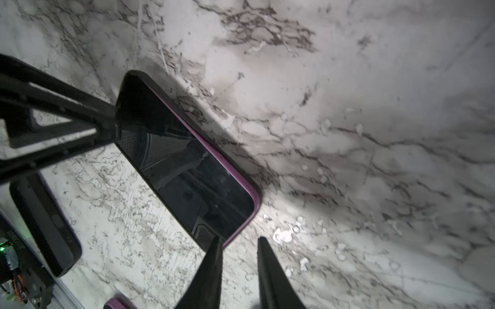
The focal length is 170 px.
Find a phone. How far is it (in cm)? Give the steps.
Pixel: (205, 190)
Edges: (118, 95), (241, 230)
Span in the image = √((241 - 118)² + (230 - 95)²) = 183 px
True span ≈ 14.8 cm
Distance from the camera = focal length × true span / span in the image = 170 × 14.8 / 183 = 13.7 cm
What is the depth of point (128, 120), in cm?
15.2
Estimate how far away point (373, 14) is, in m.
0.097
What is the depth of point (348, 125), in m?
0.107
